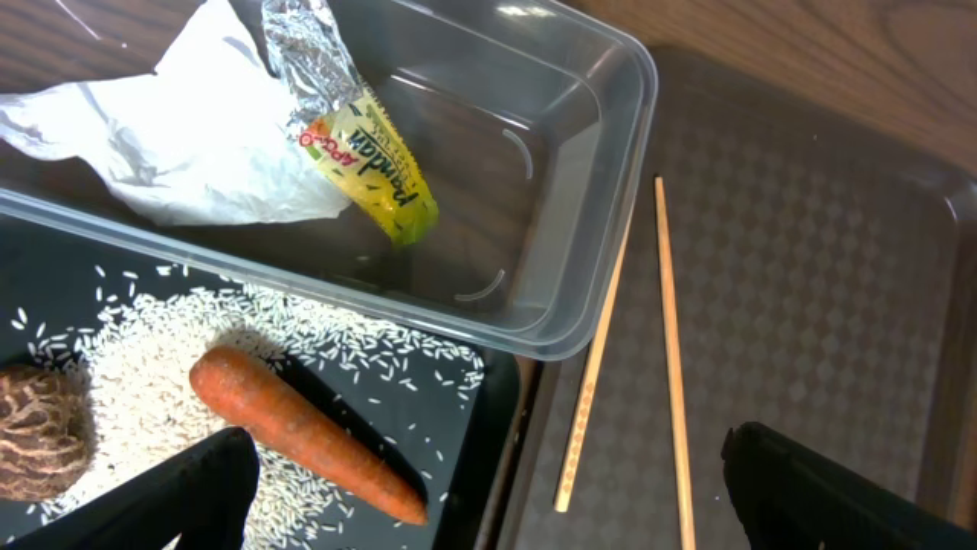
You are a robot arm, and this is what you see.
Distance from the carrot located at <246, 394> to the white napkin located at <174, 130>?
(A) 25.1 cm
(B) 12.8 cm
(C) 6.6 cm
(B)
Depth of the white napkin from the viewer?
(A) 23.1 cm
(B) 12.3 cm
(A)
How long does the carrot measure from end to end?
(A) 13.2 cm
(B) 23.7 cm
(A)
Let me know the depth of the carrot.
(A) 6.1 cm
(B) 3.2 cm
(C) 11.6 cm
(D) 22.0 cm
(D)
